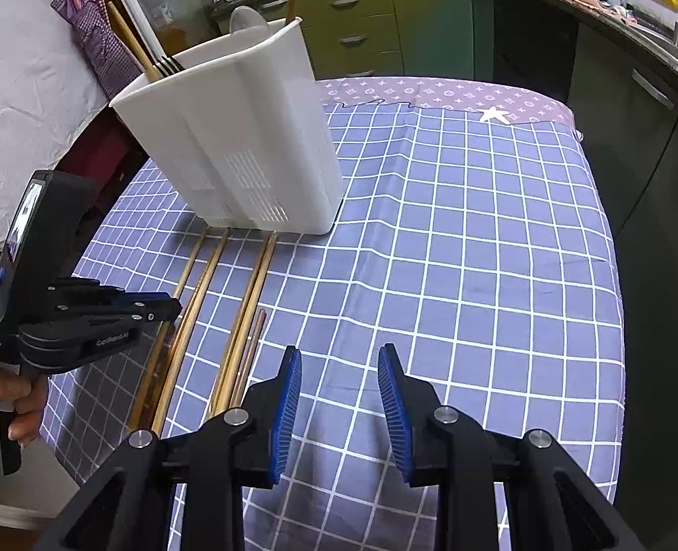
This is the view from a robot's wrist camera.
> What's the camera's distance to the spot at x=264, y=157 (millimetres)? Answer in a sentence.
Measured from the camera, the spot at x=264, y=157 is 187mm away.
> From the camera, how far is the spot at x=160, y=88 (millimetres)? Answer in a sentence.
The distance between the lens and the spot at x=160, y=88 is 144mm.
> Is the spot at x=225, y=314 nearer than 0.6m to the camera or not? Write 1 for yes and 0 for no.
1
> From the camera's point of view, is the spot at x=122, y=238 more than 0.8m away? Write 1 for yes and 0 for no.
0
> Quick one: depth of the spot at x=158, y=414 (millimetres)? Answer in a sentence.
From the viewpoint of this photo, the spot at x=158, y=414 is 201mm away.
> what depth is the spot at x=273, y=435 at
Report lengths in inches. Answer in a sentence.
The spot at x=273, y=435 appears at a camera distance of 2.9in.
